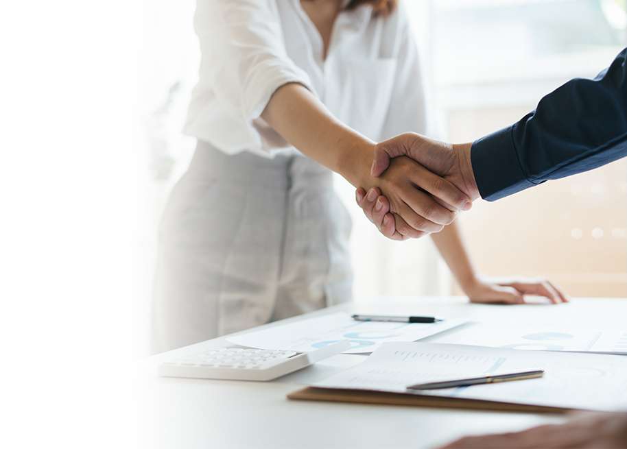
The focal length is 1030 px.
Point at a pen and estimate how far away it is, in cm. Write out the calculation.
Position in the image: (478, 380)
Edges: (407, 387), (542, 373)
Apparent size = √((542 − 407)² + (387 − 373)²) = 136 px
True size ≈ 12.3 cm
Distance = focal length × true size / apparent size = 1030 × 12.3 / 136 = 93.2 cm
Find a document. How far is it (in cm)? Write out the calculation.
Position in the image: (337, 332)
Edges: (228, 338), (463, 322)
Apparent size = √((463 − 228)² + (338 − 322)²) = 236 px
True size ≈ 28.3 cm
Distance = focal length × true size / apparent size = 1030 × 28.3 / 236 = 123.5 cm
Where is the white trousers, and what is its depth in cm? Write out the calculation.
Position in the image: (247, 247)
Edges: (153, 312), (332, 187)
Apparent size = √((332 − 153)² + (312 − 187)²) = 218 px
True size ≈ 35.9 cm
Distance = focal length × true size / apparent size = 1030 × 35.9 / 218 = 169.6 cm
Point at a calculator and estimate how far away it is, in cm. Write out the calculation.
Position in the image: (246, 363)
Edges: (158, 371), (349, 348)
Apparent size = √((349 − 158)² + (371 − 348)²) = 192 px
True size ≈ 19.4 cm
Distance = focal length × true size / apparent size = 1030 × 19.4 / 192 = 104.1 cm
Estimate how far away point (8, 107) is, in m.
1.967
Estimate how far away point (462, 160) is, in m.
1.433
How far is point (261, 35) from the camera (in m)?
1.539
